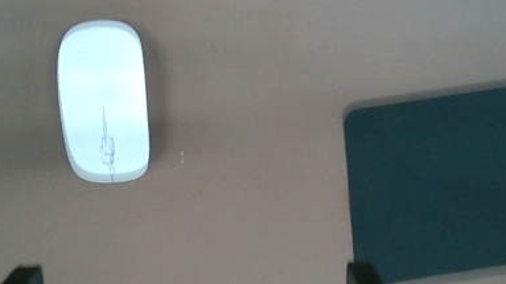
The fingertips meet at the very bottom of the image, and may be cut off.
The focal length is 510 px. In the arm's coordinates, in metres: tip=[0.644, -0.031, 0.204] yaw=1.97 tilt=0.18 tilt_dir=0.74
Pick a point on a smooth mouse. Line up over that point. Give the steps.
Smooth mouse: at (105, 99)
Where the gripper would land: (197, 91)
Offset right in the picture ≈ -0.064 m
Offset up in the picture ≈ 0.000 m
Picture right, in the arm's axes = (cos(yaw), sin(yaw)) = (cos(1.97), sin(1.97)) = (-0.389, 0.921)
Picture up, in the arm's axes = (-sin(yaw), cos(yaw)) = (-0.921, -0.389)
Move = offset right × picture right + offset up × picture up = -0.064 × (-0.389, 0.921) + 0.000 × (-0.921, -0.389) = (0.025, -0.059) m
Target = tip + move = (0.644, -0.031) + (0.025, -0.059) = (0.669, -0.090) m
Distance to move = √(0.025² + (-0.059)²) = 0.064 m
Already lined up (within 0.02 m)? 0.064 ≥ 0.02, so no
